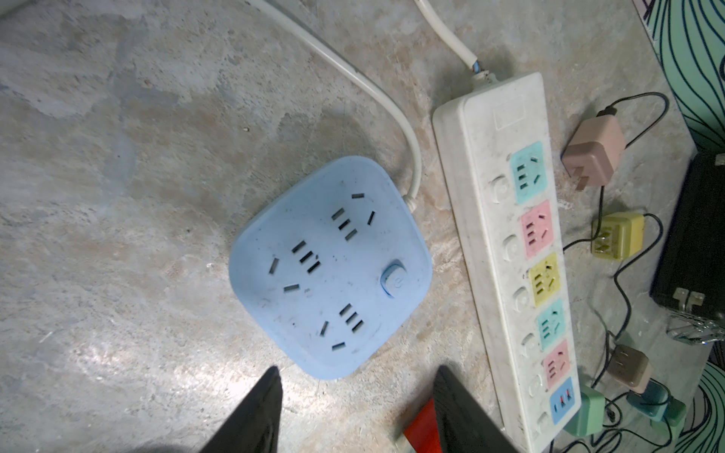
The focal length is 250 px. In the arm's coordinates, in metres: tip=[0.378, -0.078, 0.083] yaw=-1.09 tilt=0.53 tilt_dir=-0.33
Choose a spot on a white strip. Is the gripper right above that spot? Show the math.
White strip: at (509, 255)
Where the gripper would land: (326, 325)
Gap right in the image: about 0.139 m
Gap up in the image: about 0.024 m
Image right, in the arm's axes = (cos(yaw), sin(yaw)) = (cos(-1.09), sin(-1.09)) = (0.462, -0.887)
Image up, in the arm's axes = (-sin(yaw), cos(yaw)) = (0.887, 0.462)
Move = gap right * image right + gap up * image up = 0.139 * (0.462, -0.887) + 0.024 * (0.887, 0.462) = (0.086, -0.112) m
New position = tip + move = (0.378, -0.078) + (0.086, -0.112) = (0.464, -0.190) m
Length of the move = sqrt(0.086^2 + (-0.112)^2) = 0.141 m
Lined up (within 0.02 m)? 0.141 >= 0.02, so no
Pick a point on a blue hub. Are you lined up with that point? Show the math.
Blue hub: at (329, 270)
Where the gripper would land: (326, 325)
Gap right in the image: about 0.002 m
Gap up in the image: about 0.027 m
Image right, in the arm's axes = (cos(yaw), sin(yaw)) = (cos(-1.09), sin(-1.09)) = (0.462, -0.887)
Image up, in the arm's axes = (-sin(yaw), cos(yaw)) = (0.887, 0.462)
Move = gap right * image right + gap up * image up = 0.002 * (0.462, -0.887) + 0.027 * (0.887, 0.462) = (0.025, 0.011) m
New position = tip + move = (0.378, -0.078) + (0.025, 0.011) = (0.403, -0.067) m
Length of the move = sqrt(0.025^2 + 0.011^2) = 0.027 m
Lined up (within 0.02 m)? 0.027 >= 0.02, so no
